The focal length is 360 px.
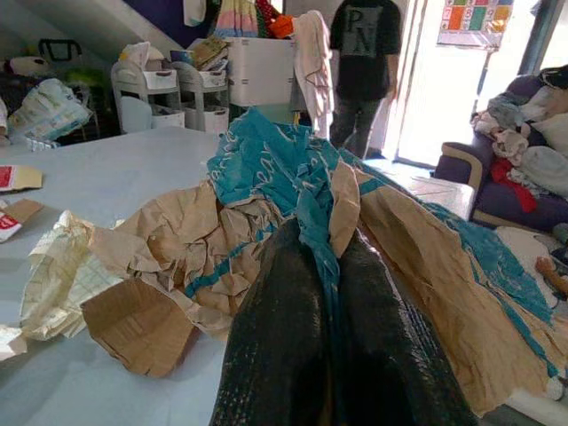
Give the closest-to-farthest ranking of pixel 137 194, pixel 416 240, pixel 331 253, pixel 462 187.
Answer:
pixel 331 253 → pixel 416 240 → pixel 137 194 → pixel 462 187

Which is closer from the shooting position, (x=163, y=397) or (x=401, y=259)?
(x=401, y=259)

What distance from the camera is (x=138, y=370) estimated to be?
235mm

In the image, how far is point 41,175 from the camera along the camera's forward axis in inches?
21.79

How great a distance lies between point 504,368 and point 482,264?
28mm

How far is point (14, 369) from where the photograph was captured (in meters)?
0.238

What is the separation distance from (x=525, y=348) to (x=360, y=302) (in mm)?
48

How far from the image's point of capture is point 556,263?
125.3 centimetres

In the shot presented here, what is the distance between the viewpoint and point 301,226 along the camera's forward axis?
0.075 metres

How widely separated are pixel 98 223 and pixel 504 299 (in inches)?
17.34

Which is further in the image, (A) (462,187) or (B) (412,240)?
(A) (462,187)

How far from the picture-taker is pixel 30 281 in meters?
0.268

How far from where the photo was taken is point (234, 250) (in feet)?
0.419

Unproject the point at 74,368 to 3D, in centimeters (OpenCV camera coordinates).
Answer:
(-13.8, 10.9, 24.1)

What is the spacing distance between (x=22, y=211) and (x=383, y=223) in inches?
18.68

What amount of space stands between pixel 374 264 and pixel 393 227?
0.033m

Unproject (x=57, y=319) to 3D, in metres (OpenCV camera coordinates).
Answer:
(-0.165, 0.084, 0.267)

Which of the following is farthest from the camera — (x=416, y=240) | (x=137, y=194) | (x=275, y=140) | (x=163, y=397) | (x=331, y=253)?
(x=137, y=194)

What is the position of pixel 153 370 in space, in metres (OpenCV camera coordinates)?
(-0.083, 0.107, 0.235)

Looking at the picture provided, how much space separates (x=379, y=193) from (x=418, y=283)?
27 mm

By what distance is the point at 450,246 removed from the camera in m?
0.093

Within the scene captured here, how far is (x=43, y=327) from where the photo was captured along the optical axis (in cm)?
26.0
